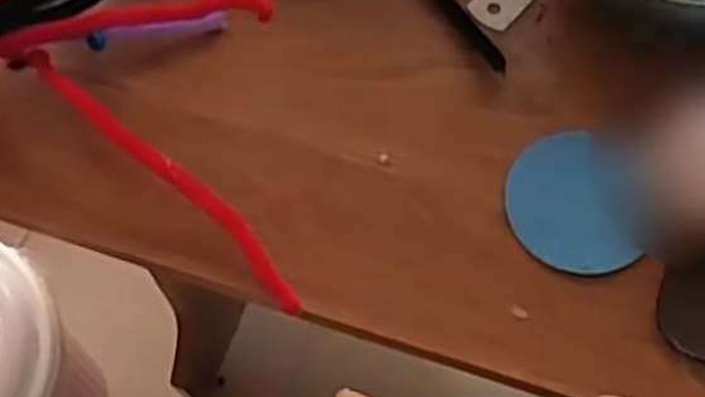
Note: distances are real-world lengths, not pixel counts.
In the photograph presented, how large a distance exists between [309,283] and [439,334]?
0.165 feet

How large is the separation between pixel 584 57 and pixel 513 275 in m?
0.100

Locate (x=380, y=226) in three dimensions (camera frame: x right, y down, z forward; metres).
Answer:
(0.010, 0.011, 0.336)

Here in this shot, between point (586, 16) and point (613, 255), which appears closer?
point (613, 255)

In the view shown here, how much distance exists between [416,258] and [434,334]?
0.096 feet

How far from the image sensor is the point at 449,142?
1.151ft

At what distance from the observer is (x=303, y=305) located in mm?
326

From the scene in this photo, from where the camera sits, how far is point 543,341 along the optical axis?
1.047ft

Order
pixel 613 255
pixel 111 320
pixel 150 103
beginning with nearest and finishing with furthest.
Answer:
pixel 613 255
pixel 150 103
pixel 111 320

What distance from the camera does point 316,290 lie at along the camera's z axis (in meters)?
0.326

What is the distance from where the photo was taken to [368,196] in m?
0.341

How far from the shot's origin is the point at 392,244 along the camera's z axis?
33.3 cm

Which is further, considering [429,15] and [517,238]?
[429,15]

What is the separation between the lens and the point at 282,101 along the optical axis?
0.361 meters

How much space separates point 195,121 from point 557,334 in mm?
162

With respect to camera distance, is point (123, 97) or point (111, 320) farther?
point (111, 320)

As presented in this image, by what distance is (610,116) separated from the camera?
1.152 ft

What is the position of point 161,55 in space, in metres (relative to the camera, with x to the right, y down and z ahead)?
(-0.079, -0.059, 0.373)

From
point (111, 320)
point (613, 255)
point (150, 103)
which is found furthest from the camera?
point (111, 320)

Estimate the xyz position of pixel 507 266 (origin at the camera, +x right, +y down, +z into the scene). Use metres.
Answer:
(0.057, 0.025, 0.330)

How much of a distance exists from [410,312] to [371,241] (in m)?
0.030

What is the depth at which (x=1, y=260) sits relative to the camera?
2.568 feet

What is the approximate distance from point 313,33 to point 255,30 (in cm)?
2.4
